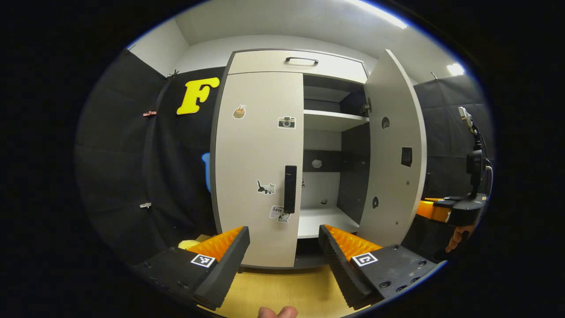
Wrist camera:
Question: Which has the larger depth value, the spot at (397,187) or the spot at (367,246)?
Answer: the spot at (397,187)

Question: How far back from the lens is the spot at (322,81)?
Answer: 41.9 cm

Question: please estimate depth for the spot at (288,139)
Answer: 38.8 cm

Question: What distance is the spot at (344,137) from the camera at?
Answer: 64.4 cm

Question: What's the distance from my viewpoint to the spot at (265,136)?
Answer: 38.6 cm

Question: what is distance of the spot at (246,262) to the camera
Answer: 41.7 cm

